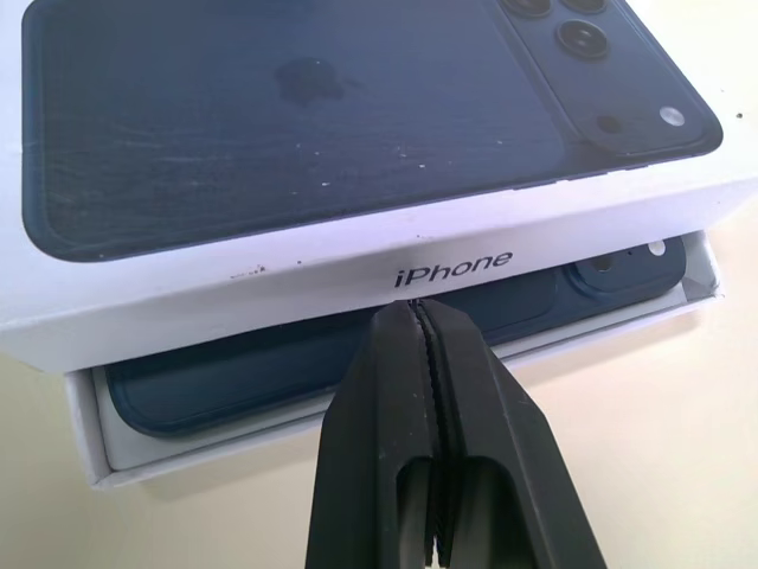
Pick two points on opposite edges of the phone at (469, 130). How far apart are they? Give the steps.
True span ≈ 15.4 cm
Edge pixels: (24, 130), (720, 130)
Apparent span = 720 - 24 = 696 px
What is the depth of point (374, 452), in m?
0.057
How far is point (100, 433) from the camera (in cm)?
10.6
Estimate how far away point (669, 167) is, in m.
0.107
